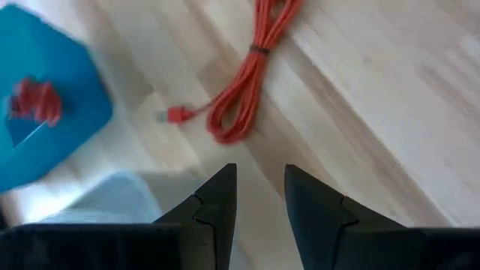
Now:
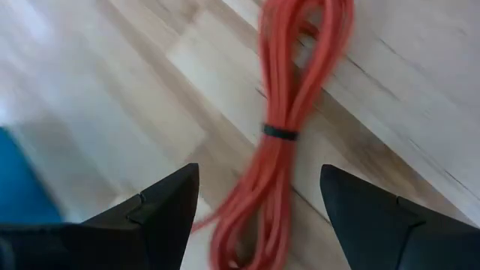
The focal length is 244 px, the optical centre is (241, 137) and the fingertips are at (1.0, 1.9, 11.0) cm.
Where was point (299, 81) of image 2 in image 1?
[273, 21]
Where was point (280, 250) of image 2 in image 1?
[248, 120]
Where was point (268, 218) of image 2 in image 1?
[245, 100]
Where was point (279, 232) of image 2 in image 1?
[249, 109]
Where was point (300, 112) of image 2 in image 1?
[272, 39]
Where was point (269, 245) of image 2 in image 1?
[242, 116]
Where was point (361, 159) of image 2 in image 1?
[303, 73]
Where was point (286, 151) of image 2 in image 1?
[260, 60]
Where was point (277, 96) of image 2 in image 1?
[260, 27]
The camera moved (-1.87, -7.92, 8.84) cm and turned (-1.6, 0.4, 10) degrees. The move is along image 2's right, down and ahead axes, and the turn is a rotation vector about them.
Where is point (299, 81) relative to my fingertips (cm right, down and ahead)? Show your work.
Match in image 1: (273, 21)
Lens distortion: small
Corrected for the turn = (273, 21) rotated by (1.6, -0.4, -10) degrees = (250, 9)
Parallax in y = 9 - 81 = -72 px
Pixels from centre = 9 - 137 = -128 px
Depth = (focal length · move down - pixels from centre · move ahead) / parallax = (244 · (-7.92) - (-128) · 8.84) / (-72) = (-1932.48 - (-1131.52)) / (-72) = -800.96 / (-72) = 11.1 cm
Right of the camera = (x - centre x) · depth / focal length = (299 - 241) · 11.1 / 244 = 2.6 cm
Down from the camera = (y - centre y) · depth / focal length = (81 - 137) · 11.1 / 244 = -2.5 cm
From the fingertips = (right, down, depth) - fingertips = (2.6, -2.5, 11.1) - (1.0, 1.9, 11.0) = (1.6, -4.4, 0.1) cm
Between the fingers? no
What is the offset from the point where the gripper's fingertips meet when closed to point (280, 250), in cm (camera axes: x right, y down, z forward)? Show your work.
Match in image 1: (248, 120)
Lens distortion: small
Corrected for the turn = (248, 120) rotated by (1.6, -0.4, -10) degrees = (243, 112)
Parallax in y = 112 - 250 = -138 px
Pixels from centre = 112 - 137 = -25 px
Depth = (focal length · move down - pixels from centre · move ahead) / parallax = (244 · (-7.92) - (-25) · 8.84) / (-138) = (-1932.48 - (-221)) / (-138) = -1711.48 / (-138) = 12.4 cm
Right of the camera = (x - centre x) · depth / focal length = (280 - 241) · 12.4 / 244 = 2.0 cm
Down from the camera = (y - centre y) · depth / focal length = (250 - 137) · 12.4 / 244 = 5.7 cm
From the fingertips = (right, down, depth) - fingertips = (2.0, 5.7, 12.4) - (1.0, 1.9, 11.0) = (1.0, 3.8, 1.4) cm
Between the fingers? no
